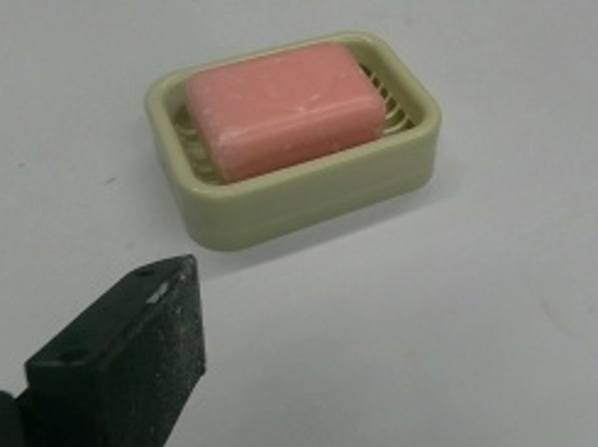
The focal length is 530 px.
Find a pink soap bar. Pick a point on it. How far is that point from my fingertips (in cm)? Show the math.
Where the fingertips would meet: at (396, 292), depth ≈ 11.4 cm
Pink soap bar: at (284, 106), depth ≈ 21.8 cm
Ahead = object depth - fingertip depth = 21.8 - 11.4 = 10.4 cm
Right of the fingertips ≈ -3.7 cm
Down from the fingertips ≈ -6.9 cm
Total distance = √(ahead² + right² + down²) = √(10.4² + (-3.7)² + (-6.9)²) = 13.0 cm
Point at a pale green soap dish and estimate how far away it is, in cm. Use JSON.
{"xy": [242, 213], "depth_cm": 21.5}
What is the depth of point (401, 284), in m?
0.226
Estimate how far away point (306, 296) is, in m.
0.220
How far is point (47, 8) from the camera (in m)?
0.319
